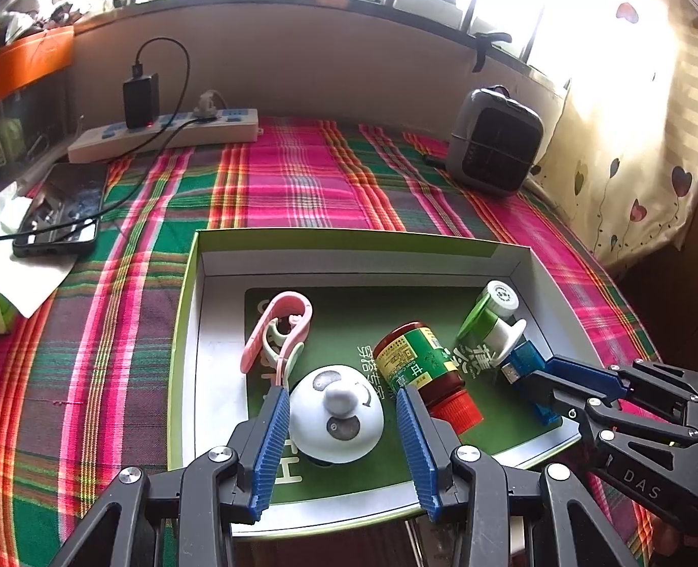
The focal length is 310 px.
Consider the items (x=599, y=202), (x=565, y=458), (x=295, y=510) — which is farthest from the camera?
(x=599, y=202)

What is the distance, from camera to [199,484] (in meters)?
0.06

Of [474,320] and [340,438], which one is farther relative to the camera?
[474,320]

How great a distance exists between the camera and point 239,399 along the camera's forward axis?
0.428 feet

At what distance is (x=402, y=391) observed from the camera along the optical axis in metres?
0.11

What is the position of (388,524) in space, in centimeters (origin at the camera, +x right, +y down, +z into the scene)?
(1.8, 10.3, 10.5)

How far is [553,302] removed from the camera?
0.20 meters

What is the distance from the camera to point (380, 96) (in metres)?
0.46

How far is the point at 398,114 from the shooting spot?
19.00 inches

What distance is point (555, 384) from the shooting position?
0.453 feet

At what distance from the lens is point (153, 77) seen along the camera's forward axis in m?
0.26

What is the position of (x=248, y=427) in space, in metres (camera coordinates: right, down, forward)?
(-0.031, 0.044, 0.086)

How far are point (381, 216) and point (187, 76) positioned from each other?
0.39m

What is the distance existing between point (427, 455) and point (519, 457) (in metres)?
0.11

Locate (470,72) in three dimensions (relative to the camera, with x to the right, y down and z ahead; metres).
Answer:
(0.216, -0.383, 0.435)

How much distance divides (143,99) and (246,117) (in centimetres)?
13.7

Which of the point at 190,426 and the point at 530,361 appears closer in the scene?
the point at 190,426

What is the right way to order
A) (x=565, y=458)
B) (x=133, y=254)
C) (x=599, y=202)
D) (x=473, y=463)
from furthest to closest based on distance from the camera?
(x=599, y=202), (x=133, y=254), (x=565, y=458), (x=473, y=463)

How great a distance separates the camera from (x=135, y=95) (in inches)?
10.16

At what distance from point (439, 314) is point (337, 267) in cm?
7.3

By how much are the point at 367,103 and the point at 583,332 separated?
461mm

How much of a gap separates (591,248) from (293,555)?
65.7 cm

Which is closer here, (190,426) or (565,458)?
(190,426)
